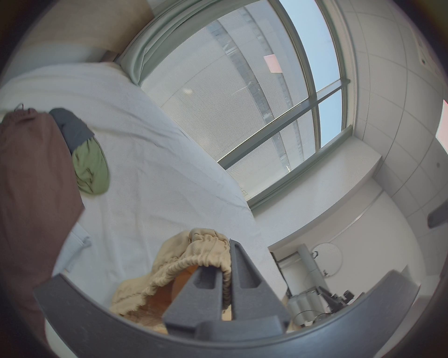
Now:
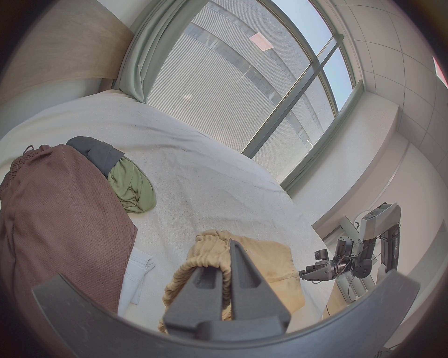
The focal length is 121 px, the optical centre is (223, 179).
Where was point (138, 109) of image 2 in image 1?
[128, 91]
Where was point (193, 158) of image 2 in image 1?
[161, 155]
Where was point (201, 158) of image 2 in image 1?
[170, 157]
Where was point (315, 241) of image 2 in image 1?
[265, 262]
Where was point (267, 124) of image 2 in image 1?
[249, 142]
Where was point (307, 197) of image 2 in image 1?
[271, 218]
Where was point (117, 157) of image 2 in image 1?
[86, 136]
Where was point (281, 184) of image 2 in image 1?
[247, 201]
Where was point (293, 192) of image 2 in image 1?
[258, 211]
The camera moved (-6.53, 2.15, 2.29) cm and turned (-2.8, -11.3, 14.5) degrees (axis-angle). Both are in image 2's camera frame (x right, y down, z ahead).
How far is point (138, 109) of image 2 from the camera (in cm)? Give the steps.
In image 1: (128, 91)
Lens distortion: too large to triangulate
Depth ≈ 60.2 cm
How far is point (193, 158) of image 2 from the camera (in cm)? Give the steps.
In image 1: (161, 155)
Lens distortion: too large to triangulate
Depth ≈ 55.7 cm
